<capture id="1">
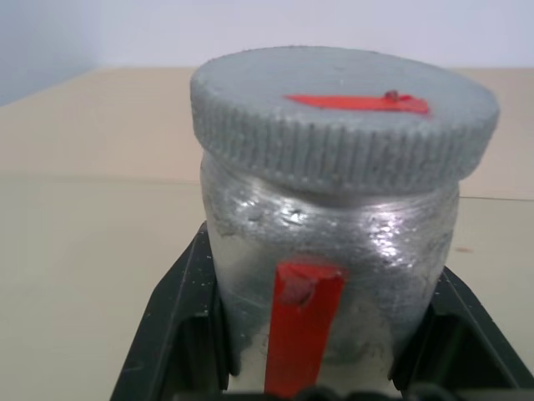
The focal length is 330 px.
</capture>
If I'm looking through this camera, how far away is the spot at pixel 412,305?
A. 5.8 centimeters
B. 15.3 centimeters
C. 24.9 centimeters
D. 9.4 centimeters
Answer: A. 5.8 centimeters
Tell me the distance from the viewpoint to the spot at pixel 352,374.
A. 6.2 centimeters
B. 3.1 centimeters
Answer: A. 6.2 centimeters
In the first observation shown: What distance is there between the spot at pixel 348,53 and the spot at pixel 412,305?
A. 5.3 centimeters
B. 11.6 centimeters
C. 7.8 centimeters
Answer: A. 5.3 centimeters
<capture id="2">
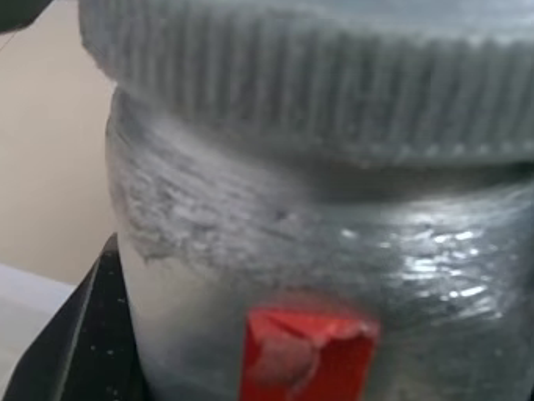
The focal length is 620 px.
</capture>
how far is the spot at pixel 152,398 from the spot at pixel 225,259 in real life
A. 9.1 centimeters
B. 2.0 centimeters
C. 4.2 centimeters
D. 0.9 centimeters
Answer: B. 2.0 centimeters
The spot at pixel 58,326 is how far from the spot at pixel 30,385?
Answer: 0.9 centimeters
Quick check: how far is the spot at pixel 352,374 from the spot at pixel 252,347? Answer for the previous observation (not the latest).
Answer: 2.0 centimeters
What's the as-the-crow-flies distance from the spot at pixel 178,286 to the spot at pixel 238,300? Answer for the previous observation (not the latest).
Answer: 1.3 centimeters
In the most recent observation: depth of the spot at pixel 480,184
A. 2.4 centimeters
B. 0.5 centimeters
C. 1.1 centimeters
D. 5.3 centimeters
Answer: D. 5.3 centimeters
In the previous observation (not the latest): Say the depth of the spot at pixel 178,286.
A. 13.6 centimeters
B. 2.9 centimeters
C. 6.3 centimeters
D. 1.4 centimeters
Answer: C. 6.3 centimeters
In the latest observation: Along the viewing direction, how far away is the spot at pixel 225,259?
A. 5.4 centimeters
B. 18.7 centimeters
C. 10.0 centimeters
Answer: A. 5.4 centimeters
